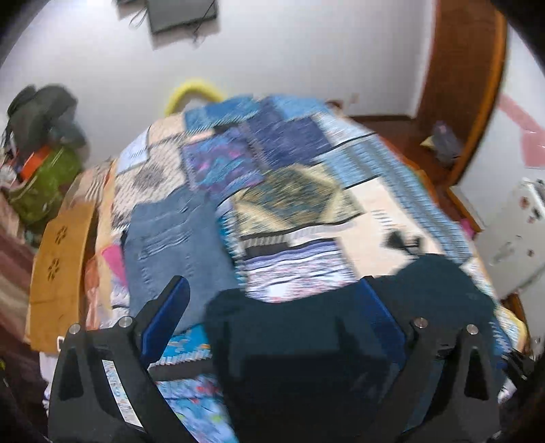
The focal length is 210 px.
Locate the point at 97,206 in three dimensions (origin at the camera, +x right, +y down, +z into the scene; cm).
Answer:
(-58.8, -4.5, 51.4)

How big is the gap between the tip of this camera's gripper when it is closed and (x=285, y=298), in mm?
161

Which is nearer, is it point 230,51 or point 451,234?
point 451,234

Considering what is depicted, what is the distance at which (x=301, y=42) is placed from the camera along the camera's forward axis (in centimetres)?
102.4

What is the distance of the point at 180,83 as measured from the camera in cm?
102.0

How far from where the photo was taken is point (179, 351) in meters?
0.23

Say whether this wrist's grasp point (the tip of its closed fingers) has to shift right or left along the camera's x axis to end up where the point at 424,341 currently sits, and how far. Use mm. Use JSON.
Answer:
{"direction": "right", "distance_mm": 52}

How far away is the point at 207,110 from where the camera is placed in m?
0.61

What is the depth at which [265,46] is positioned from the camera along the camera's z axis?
3.287 ft

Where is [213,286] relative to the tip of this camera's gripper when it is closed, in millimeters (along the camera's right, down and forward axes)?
(-79, 53, 127)

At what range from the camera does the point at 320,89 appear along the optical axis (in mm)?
1366

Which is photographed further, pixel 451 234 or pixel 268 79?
pixel 268 79

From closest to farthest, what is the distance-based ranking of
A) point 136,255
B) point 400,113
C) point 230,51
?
point 136,255, point 230,51, point 400,113

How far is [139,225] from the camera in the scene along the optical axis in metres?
0.36

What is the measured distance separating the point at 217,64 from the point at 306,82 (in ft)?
2.15

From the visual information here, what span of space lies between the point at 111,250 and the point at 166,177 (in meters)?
0.25

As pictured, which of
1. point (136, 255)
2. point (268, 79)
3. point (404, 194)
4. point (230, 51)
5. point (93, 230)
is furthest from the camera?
point (268, 79)

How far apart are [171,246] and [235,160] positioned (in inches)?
11.44

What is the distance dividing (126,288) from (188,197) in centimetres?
23.3

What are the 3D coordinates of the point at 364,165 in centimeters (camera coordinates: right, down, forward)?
(21.4, -12.7, 44.8)

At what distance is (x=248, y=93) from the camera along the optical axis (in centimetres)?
124.2

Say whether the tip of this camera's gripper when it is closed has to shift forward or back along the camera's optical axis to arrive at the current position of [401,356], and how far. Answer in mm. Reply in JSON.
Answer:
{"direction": "back", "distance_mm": 77}

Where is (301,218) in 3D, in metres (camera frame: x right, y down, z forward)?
(0.048, -0.003, 0.362)

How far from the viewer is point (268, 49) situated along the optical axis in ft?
3.36

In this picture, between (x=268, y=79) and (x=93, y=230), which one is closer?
(x=93, y=230)

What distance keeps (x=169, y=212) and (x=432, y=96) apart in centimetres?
230.1

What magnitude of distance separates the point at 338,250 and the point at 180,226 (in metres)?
0.28
